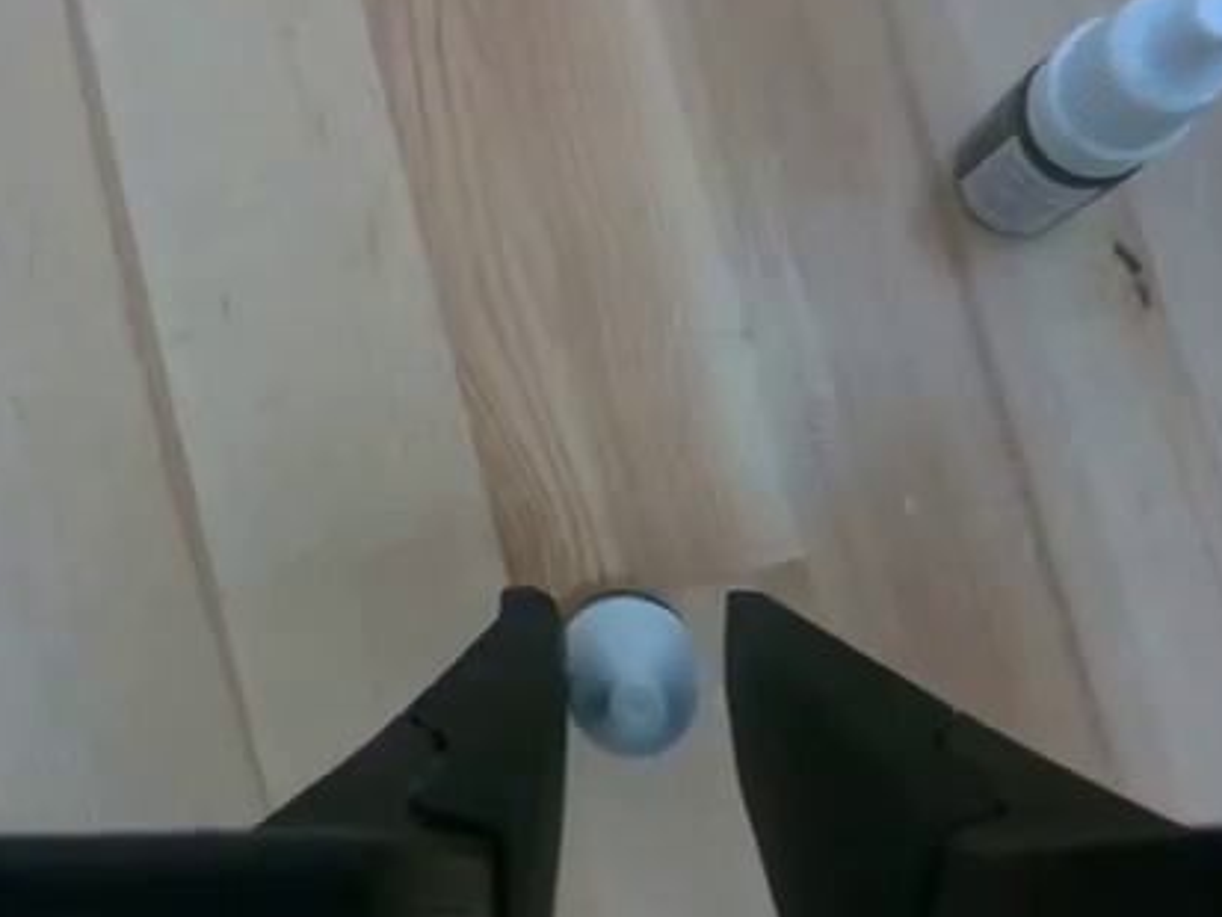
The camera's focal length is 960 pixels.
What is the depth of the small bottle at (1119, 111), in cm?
11.0
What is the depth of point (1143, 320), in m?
0.14
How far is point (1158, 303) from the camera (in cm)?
14.1
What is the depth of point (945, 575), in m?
0.14
